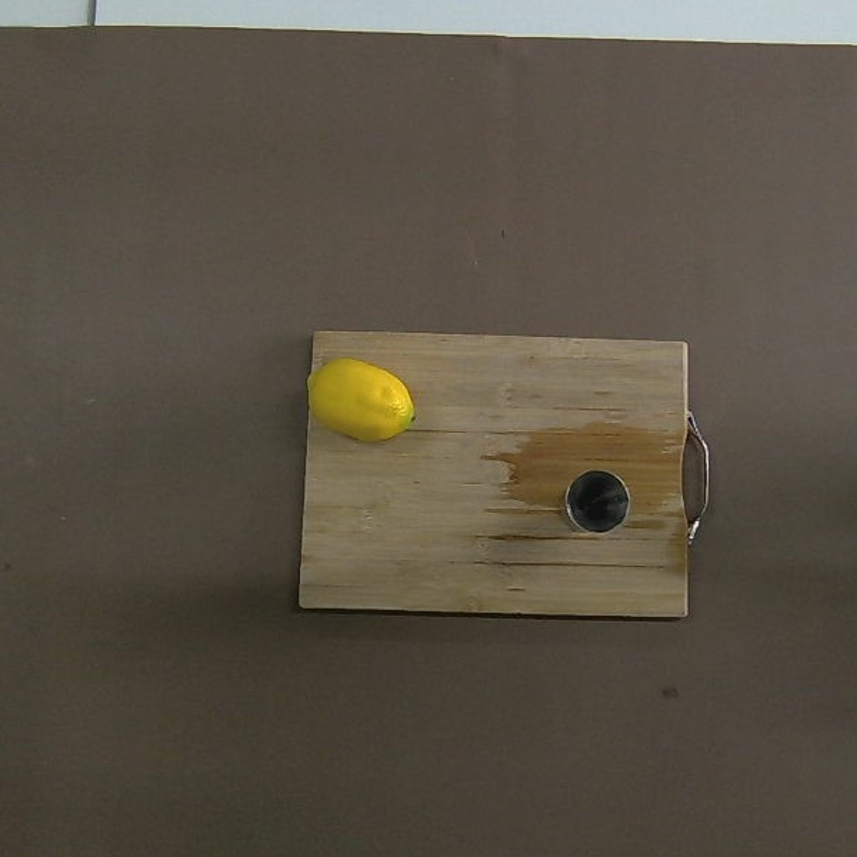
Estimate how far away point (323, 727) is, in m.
0.845
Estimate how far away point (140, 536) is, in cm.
85.9
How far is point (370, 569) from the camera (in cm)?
84.3
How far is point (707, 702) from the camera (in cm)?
85.1
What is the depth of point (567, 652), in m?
0.853
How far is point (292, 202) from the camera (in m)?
0.906
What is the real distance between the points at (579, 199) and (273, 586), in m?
0.446
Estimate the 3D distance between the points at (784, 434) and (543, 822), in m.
0.398
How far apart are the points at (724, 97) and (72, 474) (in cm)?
69.0
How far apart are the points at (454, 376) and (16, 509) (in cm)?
40.0
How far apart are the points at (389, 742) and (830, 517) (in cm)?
43.5
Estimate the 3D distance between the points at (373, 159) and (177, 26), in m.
0.227
